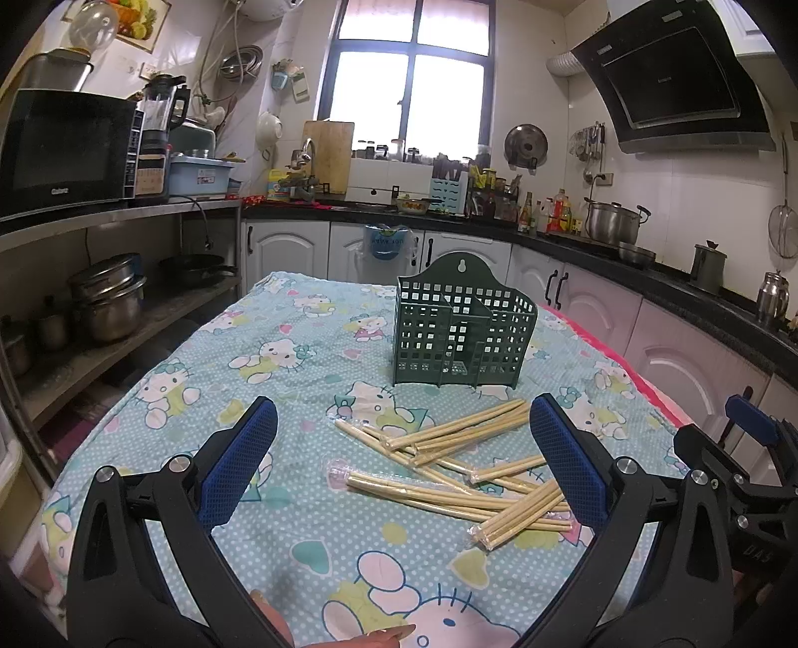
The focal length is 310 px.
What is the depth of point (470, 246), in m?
1.307
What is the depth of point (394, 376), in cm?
37.5
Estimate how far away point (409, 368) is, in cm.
37.6
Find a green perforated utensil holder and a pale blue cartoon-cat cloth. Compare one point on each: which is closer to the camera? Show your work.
Green perforated utensil holder: pixel (464, 329), depth ≈ 37.0 cm
Pale blue cartoon-cat cloth: pixel (344, 563), depth ≈ 15.3 cm
Compare the depths: 15.3 < 37.0
Closer to the camera: pale blue cartoon-cat cloth
